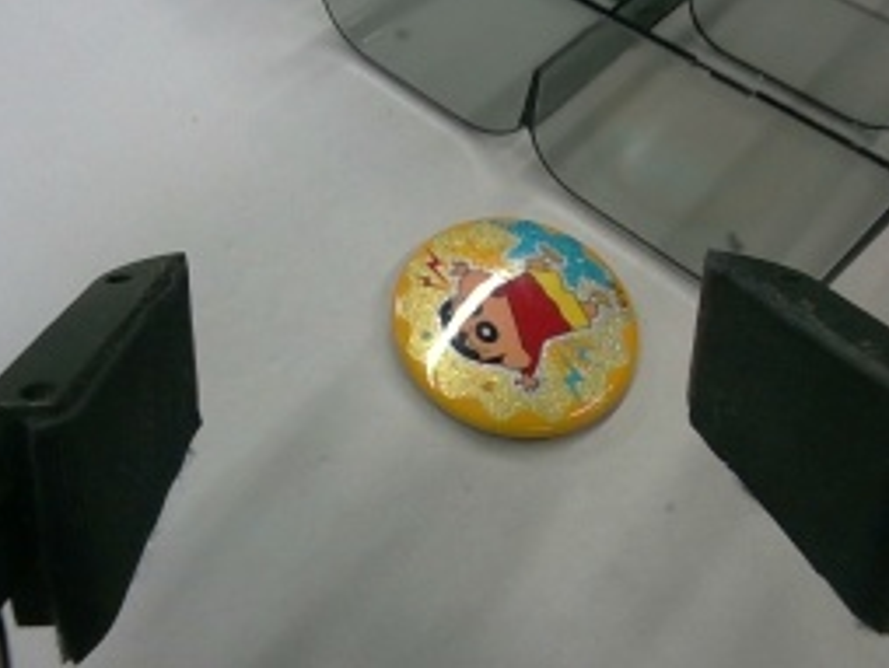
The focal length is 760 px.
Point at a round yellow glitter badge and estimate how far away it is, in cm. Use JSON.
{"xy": [516, 323], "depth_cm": 13.3}
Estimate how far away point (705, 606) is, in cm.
11.3
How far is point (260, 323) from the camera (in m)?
0.140
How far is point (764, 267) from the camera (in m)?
0.082
